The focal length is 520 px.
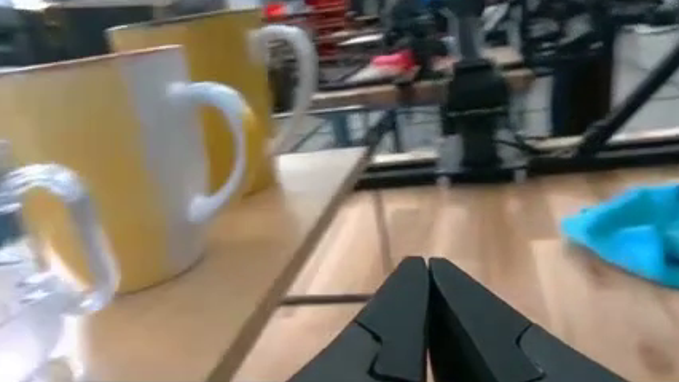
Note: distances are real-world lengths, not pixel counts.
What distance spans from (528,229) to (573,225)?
2.74 inches

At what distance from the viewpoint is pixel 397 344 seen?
0.068 m

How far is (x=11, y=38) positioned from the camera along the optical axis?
3986 mm

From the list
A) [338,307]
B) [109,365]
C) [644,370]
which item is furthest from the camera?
[338,307]

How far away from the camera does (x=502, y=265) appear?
0.515 meters

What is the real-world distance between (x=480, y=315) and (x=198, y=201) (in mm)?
205

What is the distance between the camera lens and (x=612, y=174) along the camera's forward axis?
694 millimetres

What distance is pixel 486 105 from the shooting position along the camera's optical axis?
73.7cm

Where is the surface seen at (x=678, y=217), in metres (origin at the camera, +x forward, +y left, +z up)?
(0.473, -0.331, -0.026)

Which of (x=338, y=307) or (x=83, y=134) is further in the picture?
(x=338, y=307)

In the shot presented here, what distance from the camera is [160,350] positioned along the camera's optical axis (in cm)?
21.3

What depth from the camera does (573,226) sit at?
51.5 cm

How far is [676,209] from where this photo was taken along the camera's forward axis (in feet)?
1.569

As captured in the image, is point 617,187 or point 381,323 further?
point 617,187

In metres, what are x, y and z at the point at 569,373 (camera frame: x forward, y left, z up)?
(0.058, -0.027, -0.022)

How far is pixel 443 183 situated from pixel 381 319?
0.708 metres

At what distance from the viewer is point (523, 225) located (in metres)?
0.591

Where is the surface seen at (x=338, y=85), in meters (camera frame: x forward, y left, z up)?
(1.985, -0.003, 0.405)

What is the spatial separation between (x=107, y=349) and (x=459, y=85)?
0.617m

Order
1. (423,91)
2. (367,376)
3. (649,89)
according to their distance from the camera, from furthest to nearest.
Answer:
(423,91)
(649,89)
(367,376)

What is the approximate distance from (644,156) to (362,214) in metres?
0.410

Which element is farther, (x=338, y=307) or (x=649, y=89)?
(x=649, y=89)
